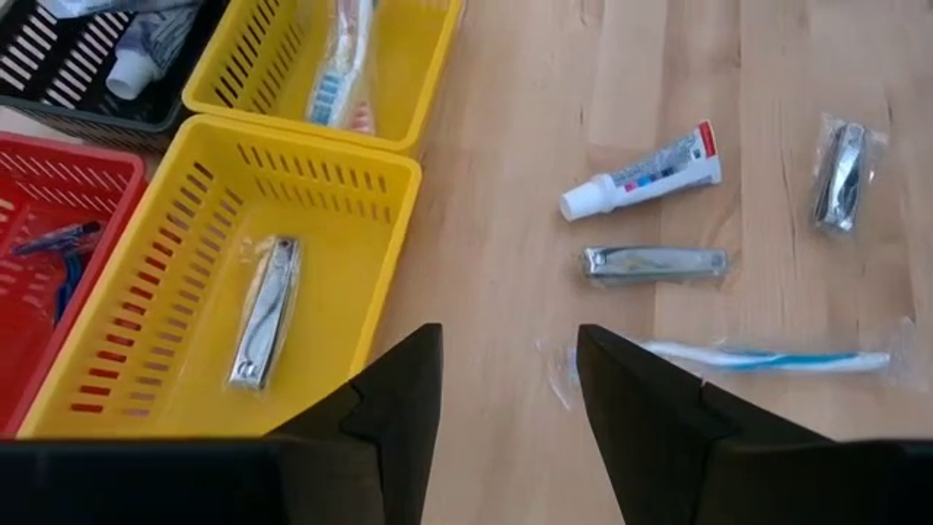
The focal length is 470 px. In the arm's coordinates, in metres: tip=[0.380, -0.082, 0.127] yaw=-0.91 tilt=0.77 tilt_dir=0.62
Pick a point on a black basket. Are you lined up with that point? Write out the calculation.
Black basket: at (56, 51)
Spot straight below the gripper: (481, 417)
Error right in the image ≈ -0.235 m
Error up in the image ≈ 0.188 m
Image right, in the arm's axes = (cos(yaw), sin(yaw)) = (cos(-0.91), sin(-0.91)) = (0.614, -0.790)
Image up, in the arm's axes = (-sin(yaw), cos(yaw)) = (0.790, 0.614)
Move = error right · image right + error up · image up = -0.235 · (0.614, -0.790) + 0.188 · (0.790, 0.614) = (0.004, 0.301) m
New position = tip + move = (0.380, -0.082) + (0.004, 0.301) = (0.384, 0.219) m
Length of the move = √(0.004² + 0.301²) = 0.301 m
Lined up (within 0.02 m)? 0.301 ≥ 0.02, so no
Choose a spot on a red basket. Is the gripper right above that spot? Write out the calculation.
Red basket: at (69, 184)
Spot straight below the gripper: (481, 417)
Error right in the image ≈ -0.206 m
Error up in the image ≈ 0.105 m
Image right, in the arm's axes = (cos(yaw), sin(yaw)) = (cos(-0.91), sin(-0.91)) = (0.614, -0.790)
Image up, in the arm's axes = (-sin(yaw), cos(yaw)) = (0.790, 0.614)
Move = error right · image right + error up · image up = -0.206 · (0.614, -0.790) + 0.105 · (0.790, 0.614) = (-0.044, 0.227) m
New position = tip + move = (0.380, -0.082) + (-0.044, 0.227) = (0.336, 0.145) m
Length of the move = √((-0.044)² + 0.227²) = 0.231 m
Lined up (within 0.02 m)? 0.231 ≥ 0.02, so no
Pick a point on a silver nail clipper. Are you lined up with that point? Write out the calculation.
Silver nail clipper: at (264, 334)
Spot straight below the gripper: (481, 417)
Error right in the image ≈ -0.105 m
Error up in the image ≈ 0.036 m
Image right, in the arm's axes = (cos(yaw), sin(yaw)) = (cos(-0.91), sin(-0.91)) = (0.614, -0.790)
Image up, in the arm's axes = (-sin(yaw), cos(yaw)) = (0.790, 0.614)
Move = error right · image right + error up · image up = -0.105 · (0.614, -0.790) + 0.036 · (0.790, 0.614) = (-0.036, 0.105) m
New position = tip + move = (0.380, -0.082) + (-0.036, 0.105) = (0.344, 0.023) m
Length of the move = √((-0.036)² + 0.105²) = 0.111 m
Lined up (within 0.02 m)? 0.111 ≥ 0.02, so no
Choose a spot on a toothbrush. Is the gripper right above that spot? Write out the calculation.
Toothbrush: at (328, 111)
Spot straight below the gripper: (481, 417)
Error right in the image ≈ -0.079 m
Error up in the image ≈ 0.145 m
Image right, in the arm's axes = (cos(yaw), sin(yaw)) = (cos(-0.91), sin(-0.91)) = (0.614, -0.790)
Image up, in the arm's axes = (-sin(yaw), cos(yaw)) = (0.790, 0.614)
Move = error right · image right + error up · image up = -0.079 · (0.614, -0.790) + 0.145 · (0.790, 0.614) = (0.066, 0.151) m
New position = tip + move = (0.380, -0.082) + (0.066, 0.151) = (0.446, 0.069) m
Length of the move = √(0.066² + 0.151²) = 0.165 m
Lined up (within 0.02 m)? 0.165 ≥ 0.02, so no
